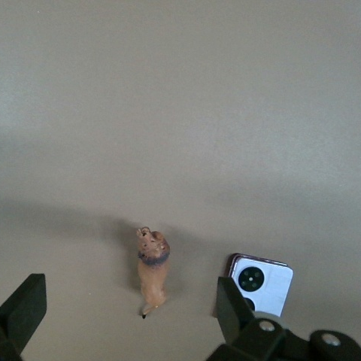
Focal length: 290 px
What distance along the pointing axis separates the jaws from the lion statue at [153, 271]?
Approximately 4.9 in
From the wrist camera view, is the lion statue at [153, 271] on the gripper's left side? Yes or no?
No
